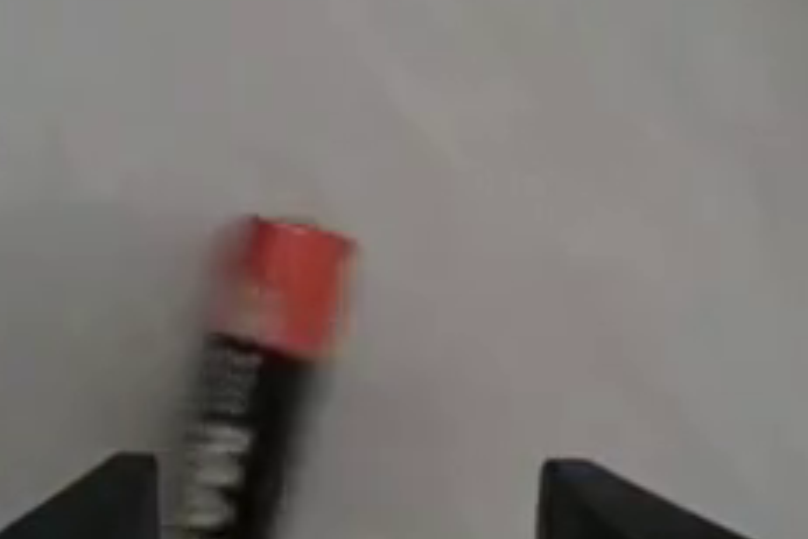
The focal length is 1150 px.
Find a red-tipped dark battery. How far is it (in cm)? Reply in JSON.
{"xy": [281, 288], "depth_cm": 13.6}
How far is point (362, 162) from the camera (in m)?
0.149
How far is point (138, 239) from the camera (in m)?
0.144
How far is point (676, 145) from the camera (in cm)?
15.6
